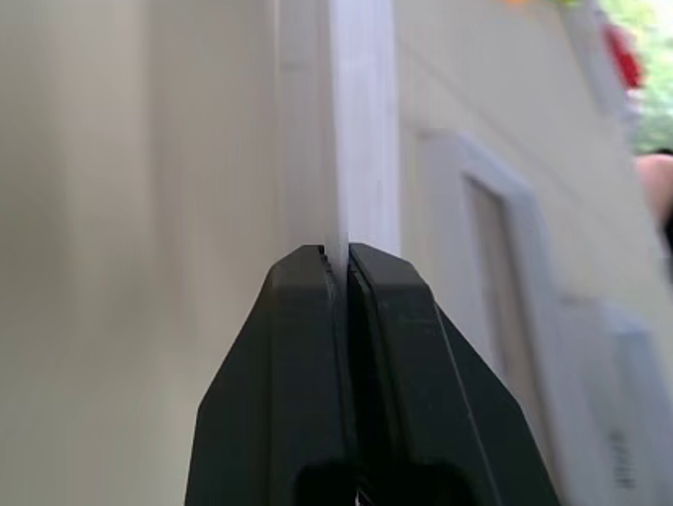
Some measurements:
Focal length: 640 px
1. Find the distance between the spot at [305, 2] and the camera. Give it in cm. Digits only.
9.6
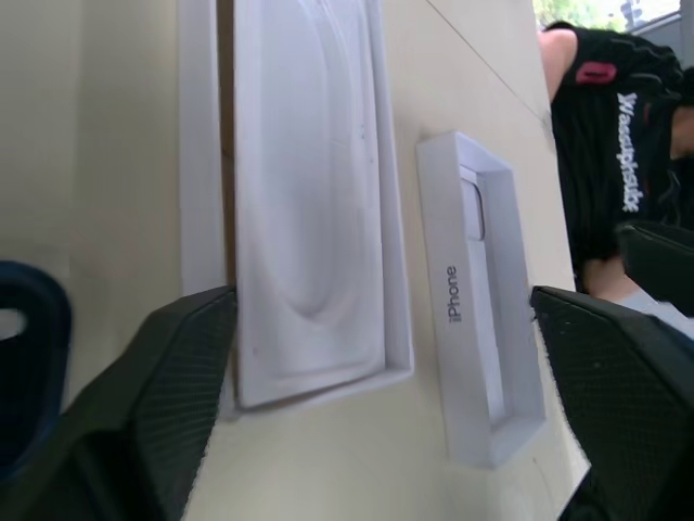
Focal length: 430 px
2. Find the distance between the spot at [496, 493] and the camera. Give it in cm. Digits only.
27.4
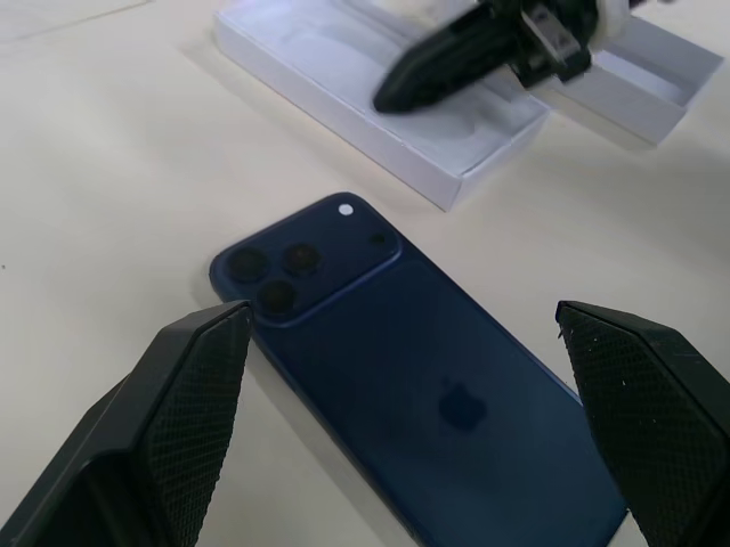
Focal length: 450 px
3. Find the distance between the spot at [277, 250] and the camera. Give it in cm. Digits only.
17.6
